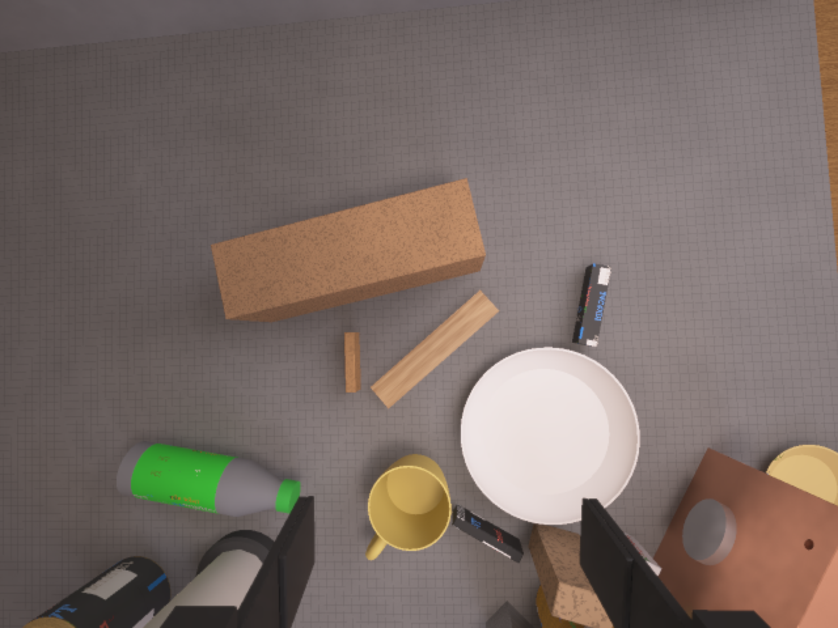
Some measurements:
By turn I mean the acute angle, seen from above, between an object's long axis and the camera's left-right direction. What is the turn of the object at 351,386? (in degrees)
88°
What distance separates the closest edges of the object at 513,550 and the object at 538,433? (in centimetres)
2.3 cm
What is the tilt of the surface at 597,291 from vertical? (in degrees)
90°
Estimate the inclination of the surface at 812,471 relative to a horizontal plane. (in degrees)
0°
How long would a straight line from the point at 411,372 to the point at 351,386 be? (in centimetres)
6.2 cm
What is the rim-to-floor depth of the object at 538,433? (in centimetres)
1.8 cm
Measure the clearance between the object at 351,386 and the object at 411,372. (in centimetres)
1.1 cm
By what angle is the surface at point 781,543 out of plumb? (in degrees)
0°
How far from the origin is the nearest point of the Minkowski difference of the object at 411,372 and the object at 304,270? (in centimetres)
1.9 cm
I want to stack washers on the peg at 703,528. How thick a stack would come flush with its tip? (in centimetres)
0.9 cm
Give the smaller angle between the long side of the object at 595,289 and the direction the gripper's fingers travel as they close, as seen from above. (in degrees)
79°
